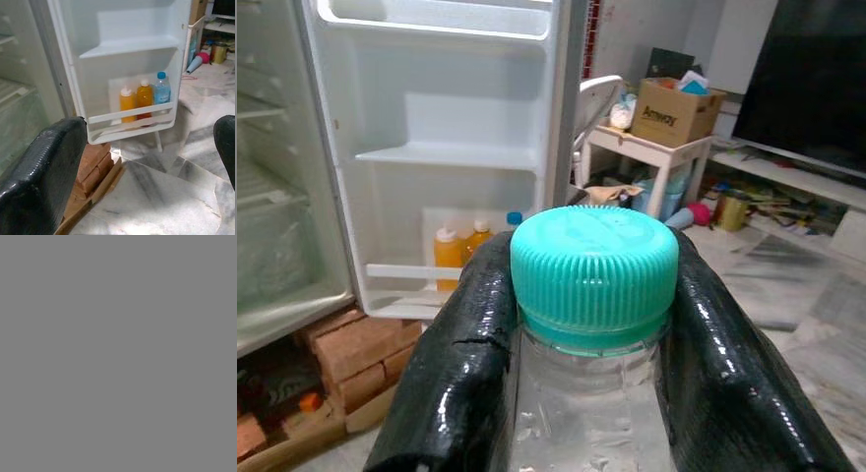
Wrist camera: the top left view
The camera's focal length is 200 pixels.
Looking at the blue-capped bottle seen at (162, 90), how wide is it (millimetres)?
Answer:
Maybe 57 millimetres.
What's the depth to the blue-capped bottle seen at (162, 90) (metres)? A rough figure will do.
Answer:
Roughly 0.73 metres from the viewpoint.
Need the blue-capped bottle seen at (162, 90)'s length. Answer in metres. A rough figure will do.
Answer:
0.12 metres.
